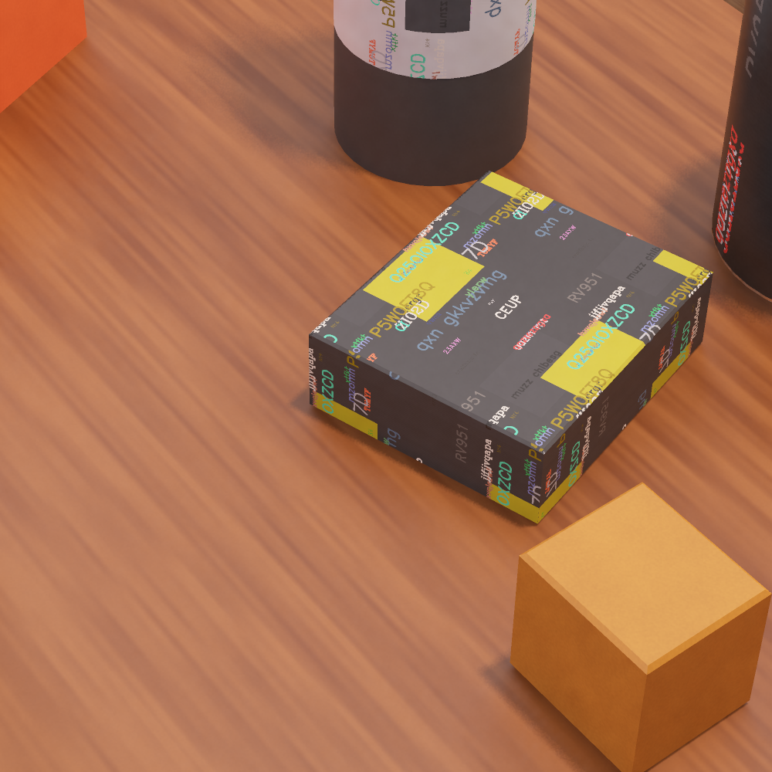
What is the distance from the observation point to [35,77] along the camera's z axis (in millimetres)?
706

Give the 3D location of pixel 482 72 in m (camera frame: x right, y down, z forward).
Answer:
(0.028, -0.091, 0.647)

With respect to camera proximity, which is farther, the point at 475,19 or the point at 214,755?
the point at 475,19

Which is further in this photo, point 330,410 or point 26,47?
point 26,47

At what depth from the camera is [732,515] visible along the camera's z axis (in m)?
0.579

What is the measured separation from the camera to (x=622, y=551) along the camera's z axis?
20.22 inches

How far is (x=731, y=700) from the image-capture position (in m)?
0.527

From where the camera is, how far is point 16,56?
2.269 feet

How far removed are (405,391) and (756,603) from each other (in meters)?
0.116

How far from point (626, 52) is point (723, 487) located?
0.192m

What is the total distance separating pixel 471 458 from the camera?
57.5cm

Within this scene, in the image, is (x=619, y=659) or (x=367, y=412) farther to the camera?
(x=367, y=412)

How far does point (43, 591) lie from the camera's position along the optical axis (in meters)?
0.557

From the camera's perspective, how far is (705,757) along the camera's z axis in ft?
1.718

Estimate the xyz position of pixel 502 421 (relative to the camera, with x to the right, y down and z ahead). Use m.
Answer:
(0.030, 0.009, 0.563)

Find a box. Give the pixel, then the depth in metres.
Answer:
(509, 343), 0.584 metres

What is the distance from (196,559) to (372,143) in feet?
0.531

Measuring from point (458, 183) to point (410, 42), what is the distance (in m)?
0.054
